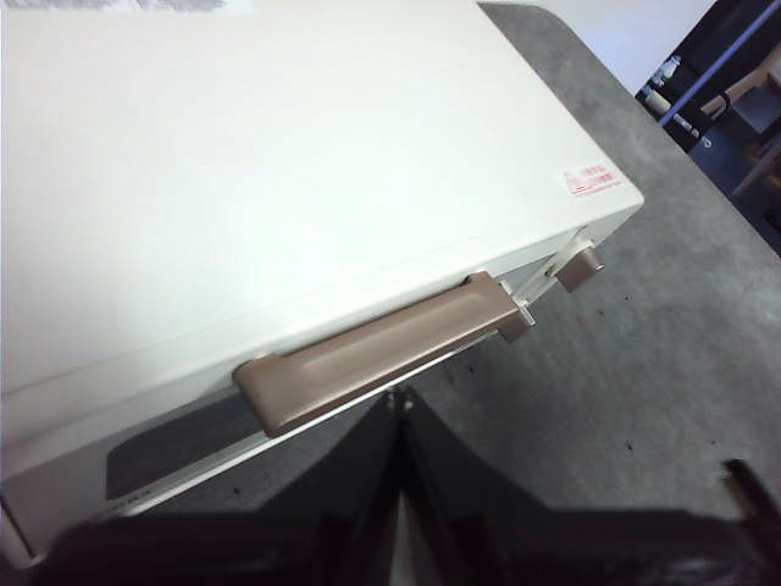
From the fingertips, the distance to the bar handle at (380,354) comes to 9.9 centimetres.
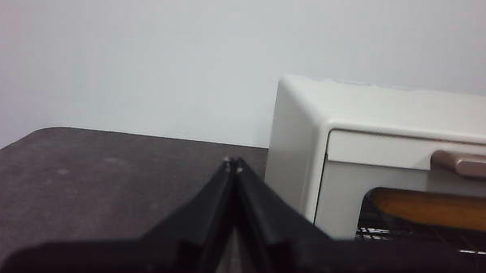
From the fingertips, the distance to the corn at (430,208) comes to 27.2 centimetres.
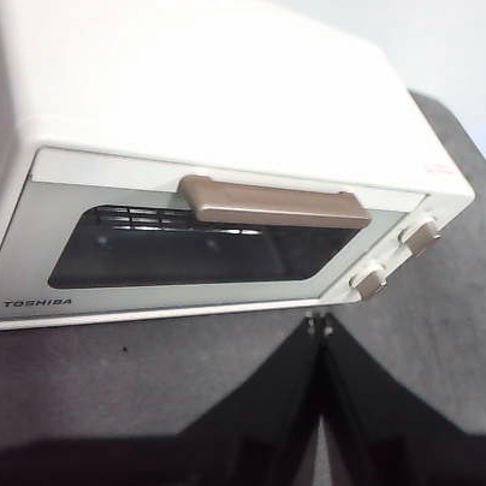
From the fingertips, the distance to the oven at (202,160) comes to 19.9 centimetres.
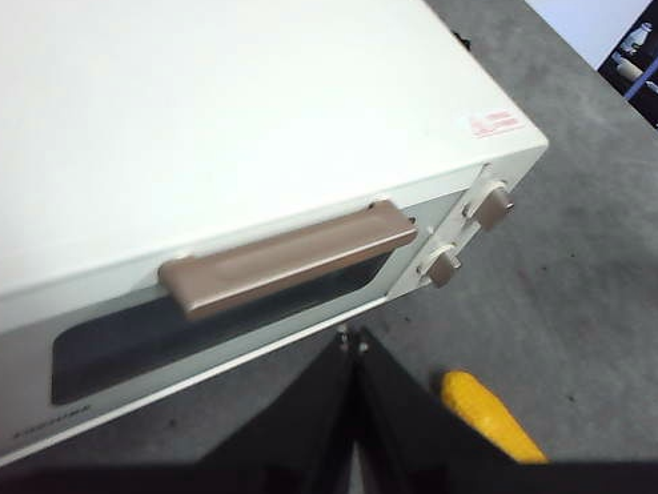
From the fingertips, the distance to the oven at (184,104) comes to 22.4 centimetres.
